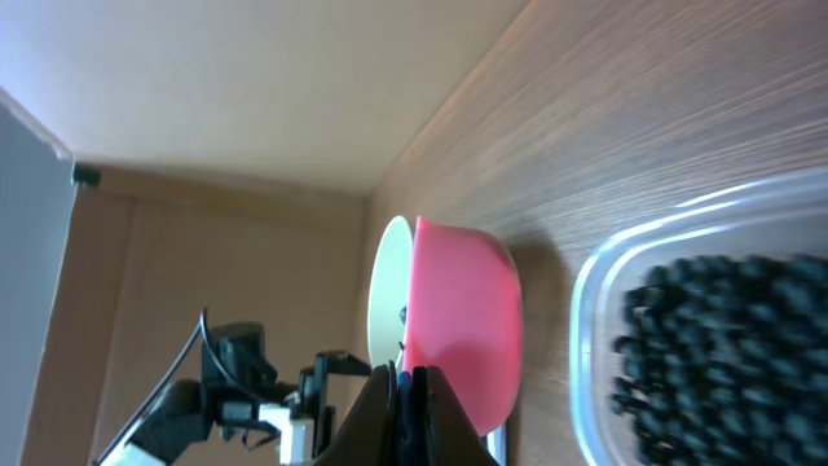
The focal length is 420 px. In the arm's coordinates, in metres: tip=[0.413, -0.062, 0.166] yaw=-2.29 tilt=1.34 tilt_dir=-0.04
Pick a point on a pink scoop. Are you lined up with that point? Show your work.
Pink scoop: pixel (463, 324)
Going straight down, the gripper lands at: (806, 400)
Gap right in the image ~ -0.012 m
Gap up in the image ~ 0.019 m
Image right, in the arm's axes = (cos(yaw), sin(yaw)) = (cos(-2.29), sin(-2.29)) = (-0.659, -0.752)
Image up, in the arm's axes = (-sin(yaw), cos(yaw)) = (0.752, -0.659)
Move = gap right * image right + gap up * image up = -0.012 * (-0.659, -0.752) + 0.019 * (0.752, -0.659) = (0.022, -0.003) m
Goal = tip + move = (0.413, -0.062) + (0.022, -0.003) = (0.435, -0.065) m
Length of the move = sqrt(0.022**2 + (-0.003)**2) = 0.022 m
Lined up (within 0.02 m)? 0.022 >= 0.02, so no
